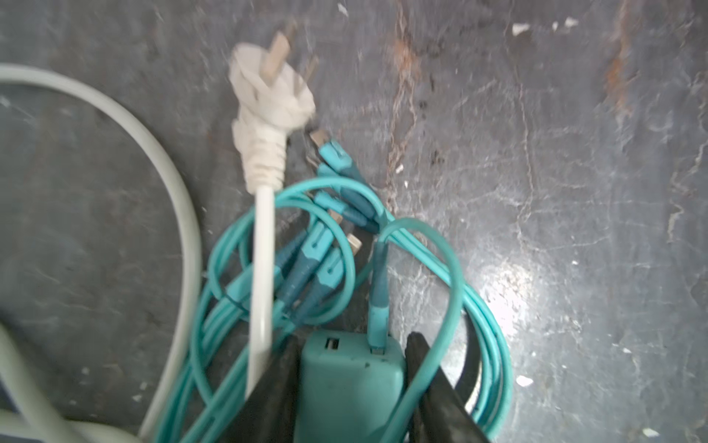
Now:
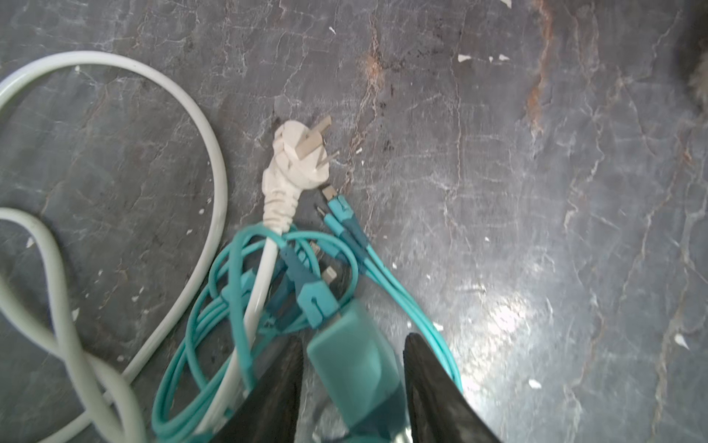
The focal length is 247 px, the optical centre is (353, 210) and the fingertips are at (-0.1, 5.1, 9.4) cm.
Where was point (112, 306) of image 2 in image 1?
[109, 412]
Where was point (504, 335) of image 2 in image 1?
[610, 379]
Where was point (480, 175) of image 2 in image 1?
[558, 182]
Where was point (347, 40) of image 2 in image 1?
[364, 21]
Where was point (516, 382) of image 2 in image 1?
[628, 433]
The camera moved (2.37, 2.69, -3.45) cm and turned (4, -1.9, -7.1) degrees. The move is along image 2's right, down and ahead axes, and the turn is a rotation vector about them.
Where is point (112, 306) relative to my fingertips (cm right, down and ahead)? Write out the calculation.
Same point in image 1: (109, 412)
Lens distortion: small
Without the rotation = (109, 412) rotated by (-4, 1.9, 7.1) degrees = (87, 402)
Disparity in y = 402 - 306 = 96 px
Pixels from centre = 402 - 210 = 192 px
Depth = (focal length · move down - pixels from centre · move ahead) / disparity = (247 · 2.69 - 192 · (-3.45)) / 96 = (664.43 - (-662.4)) / 96 = 1326.83 / 96 = 13.8 cm
Right of the camera ≈ -13.5 cm
Down from the camera ≈ 5.1 cm
From the fingertips = (right, down, depth) - fingertips = (-13.5, 5.1, 13.8) - (-0.1, 5.1, 9.4) = (-13.4, 0.0, 4.4) cm
Is that point where the fingertips would close? no
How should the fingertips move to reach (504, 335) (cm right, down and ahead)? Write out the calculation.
Same point in image 1: (610, 379)
Lens distortion: small
Without the rotation = (610, 379) rotated by (-4, 1.9, 7.1) degrees = (617, 447)
Disparity in x = 617 - 504 = 113 px
Pixels from centre = 617 - 353 = 264 px
Depth = (focal length · move right - pixels from centre · move ahead) / disparity = (247 · 2.37 - 264 · (-3.45)) / 113 = (585.39 - (-910.8)) / 113 = 1496.19 / 113 = 13.2 cm
Right of the camera ≈ 8.0 cm
Down from the camera ≈ 6.3 cm
From the fingertips = (right, down, depth) - fingertips = (8.0, 6.3, 13.2) - (-0.1, 5.1, 9.4) = (8.1, 1.2, 3.8) cm
Is that point where the fingertips would close? no
